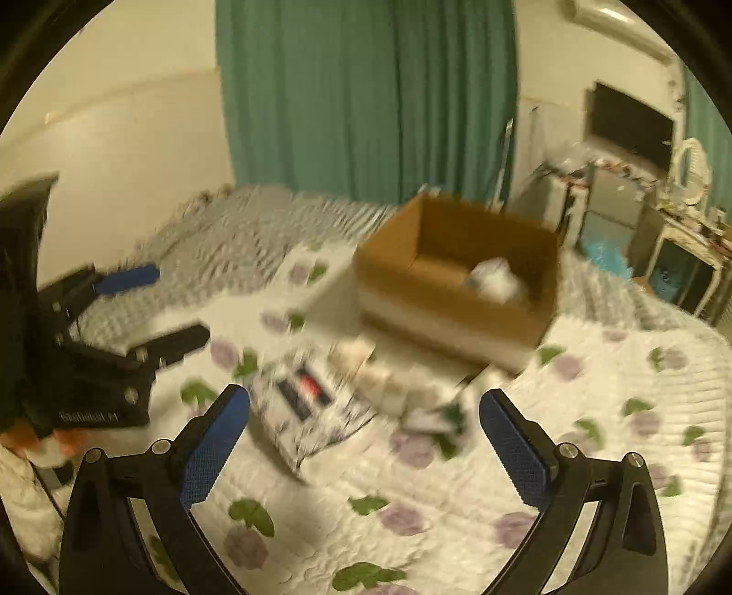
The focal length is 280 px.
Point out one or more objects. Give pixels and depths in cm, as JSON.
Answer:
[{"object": "printed soft pack", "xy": [311, 403], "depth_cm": 22.1}]

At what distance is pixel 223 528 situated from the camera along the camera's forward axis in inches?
6.43

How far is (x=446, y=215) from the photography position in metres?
0.39

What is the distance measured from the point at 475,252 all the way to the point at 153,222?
0.82 meters

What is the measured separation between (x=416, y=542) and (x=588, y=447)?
202mm

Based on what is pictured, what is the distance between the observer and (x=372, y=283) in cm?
30.6

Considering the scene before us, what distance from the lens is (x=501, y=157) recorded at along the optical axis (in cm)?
170.1

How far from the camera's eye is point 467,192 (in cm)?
199.2

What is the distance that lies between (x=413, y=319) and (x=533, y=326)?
12.8cm

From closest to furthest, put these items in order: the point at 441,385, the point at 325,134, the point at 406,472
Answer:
the point at 406,472 → the point at 441,385 → the point at 325,134

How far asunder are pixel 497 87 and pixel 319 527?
2358mm

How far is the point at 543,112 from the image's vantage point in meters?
1.30

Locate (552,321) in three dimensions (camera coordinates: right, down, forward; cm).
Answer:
(17.0, 1.3, 21.6)

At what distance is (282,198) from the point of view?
0.74 metres

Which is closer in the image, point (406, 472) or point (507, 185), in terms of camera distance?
point (406, 472)

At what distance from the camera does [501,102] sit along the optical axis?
1.47 meters

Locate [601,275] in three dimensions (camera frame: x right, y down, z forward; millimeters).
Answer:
(460, -62, 406)
